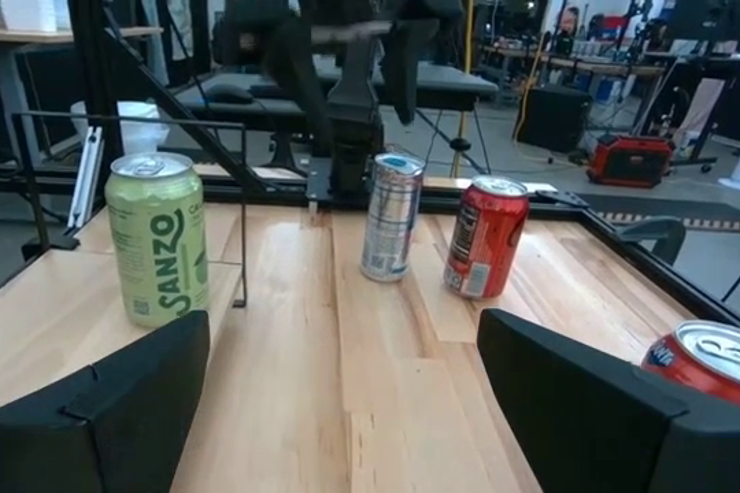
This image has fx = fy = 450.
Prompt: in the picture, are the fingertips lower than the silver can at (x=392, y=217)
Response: Yes

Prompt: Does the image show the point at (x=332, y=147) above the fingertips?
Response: Yes

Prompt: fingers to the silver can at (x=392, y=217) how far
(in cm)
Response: About 37.0 centimetres

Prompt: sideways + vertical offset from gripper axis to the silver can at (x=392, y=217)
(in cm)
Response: Right 7.8 centimetres, down 7.6 centimetres

